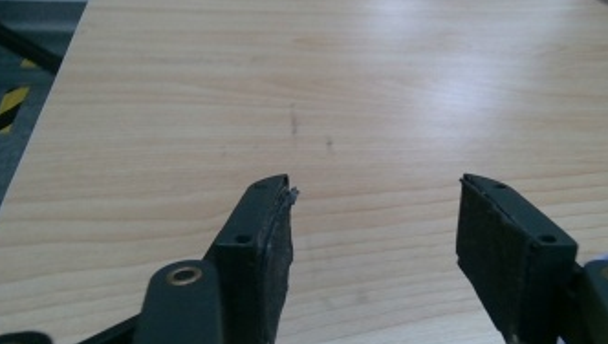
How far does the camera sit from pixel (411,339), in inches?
6.6 in
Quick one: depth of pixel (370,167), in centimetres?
23.4 cm
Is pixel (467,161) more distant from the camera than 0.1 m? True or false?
true
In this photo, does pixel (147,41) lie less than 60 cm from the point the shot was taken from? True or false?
true
